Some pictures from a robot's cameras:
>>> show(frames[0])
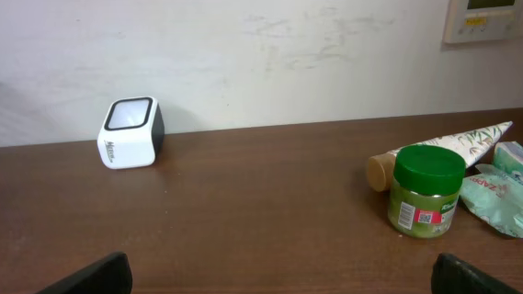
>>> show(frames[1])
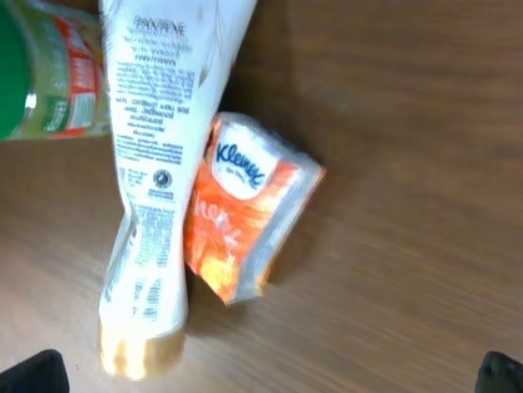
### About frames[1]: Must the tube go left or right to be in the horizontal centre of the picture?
right

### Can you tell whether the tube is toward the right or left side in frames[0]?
right

